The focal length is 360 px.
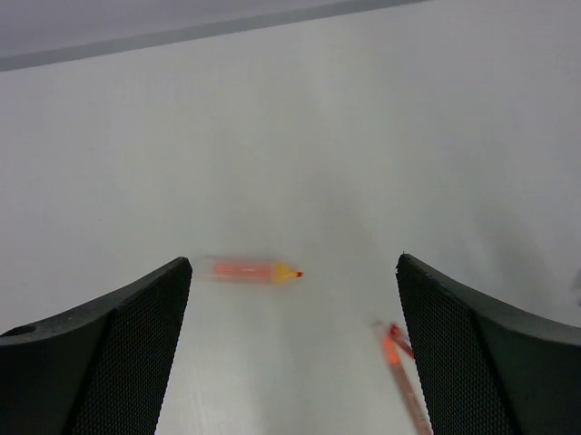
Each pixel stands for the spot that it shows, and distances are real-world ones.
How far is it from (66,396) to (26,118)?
43.0 centimetres

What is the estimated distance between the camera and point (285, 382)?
0.34 m

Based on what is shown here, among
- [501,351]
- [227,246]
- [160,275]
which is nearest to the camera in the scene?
[501,351]

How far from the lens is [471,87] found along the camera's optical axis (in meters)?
0.44

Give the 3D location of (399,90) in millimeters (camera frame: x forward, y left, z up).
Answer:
(433, -127, 158)

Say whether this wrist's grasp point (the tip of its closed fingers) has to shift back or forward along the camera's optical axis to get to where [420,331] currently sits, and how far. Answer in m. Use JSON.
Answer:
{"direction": "back", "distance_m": 0.030}

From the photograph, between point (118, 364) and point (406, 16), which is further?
point (406, 16)

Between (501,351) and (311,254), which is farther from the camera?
(311,254)

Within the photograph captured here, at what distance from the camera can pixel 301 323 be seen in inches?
13.81

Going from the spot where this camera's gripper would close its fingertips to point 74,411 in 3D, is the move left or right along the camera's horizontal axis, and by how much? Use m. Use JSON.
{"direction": "left", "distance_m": 0.044}

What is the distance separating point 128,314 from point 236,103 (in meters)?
0.36

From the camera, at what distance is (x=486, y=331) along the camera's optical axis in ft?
0.26

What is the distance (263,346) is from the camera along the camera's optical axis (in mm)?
342

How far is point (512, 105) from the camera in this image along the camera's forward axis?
0.44m

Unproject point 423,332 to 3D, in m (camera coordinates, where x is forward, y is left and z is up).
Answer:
(0.116, -0.042, -0.037)

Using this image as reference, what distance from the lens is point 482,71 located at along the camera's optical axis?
17.76 inches

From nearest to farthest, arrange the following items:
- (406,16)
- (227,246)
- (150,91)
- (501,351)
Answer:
(501,351) → (227,246) → (150,91) → (406,16)

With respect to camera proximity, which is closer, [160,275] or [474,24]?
[160,275]

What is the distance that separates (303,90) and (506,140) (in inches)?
9.90

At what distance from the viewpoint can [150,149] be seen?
1.270 feet

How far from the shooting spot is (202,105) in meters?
0.41

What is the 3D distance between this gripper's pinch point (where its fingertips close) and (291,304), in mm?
216

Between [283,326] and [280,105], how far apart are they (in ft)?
0.81

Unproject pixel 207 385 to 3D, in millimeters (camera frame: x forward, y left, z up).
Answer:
(329, 82, -156)

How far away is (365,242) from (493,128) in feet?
0.72

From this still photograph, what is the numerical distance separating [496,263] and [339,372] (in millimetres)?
205

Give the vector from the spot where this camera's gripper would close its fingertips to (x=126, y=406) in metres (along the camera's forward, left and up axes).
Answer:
(-0.057, 0.043, -0.031)
